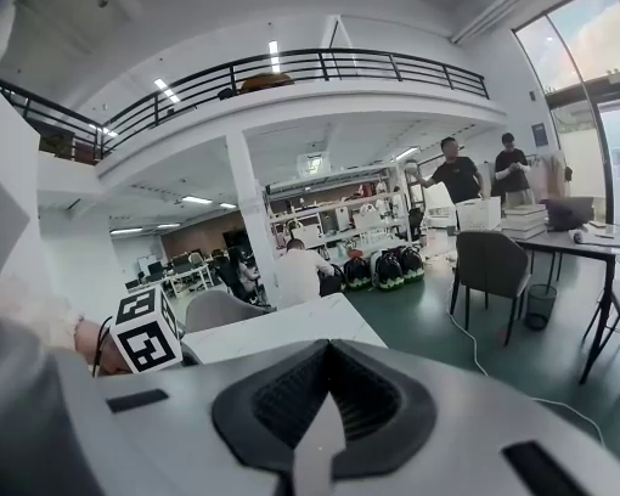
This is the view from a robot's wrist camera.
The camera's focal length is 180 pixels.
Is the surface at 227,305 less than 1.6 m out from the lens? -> Yes.
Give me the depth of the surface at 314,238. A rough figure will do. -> 2.4 m.
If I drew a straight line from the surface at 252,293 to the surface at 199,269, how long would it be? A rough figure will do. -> 3.6 m.
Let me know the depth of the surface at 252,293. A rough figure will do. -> 2.9 m.
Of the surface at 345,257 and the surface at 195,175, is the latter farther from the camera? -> Yes.
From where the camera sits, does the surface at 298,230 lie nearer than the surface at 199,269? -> Yes.
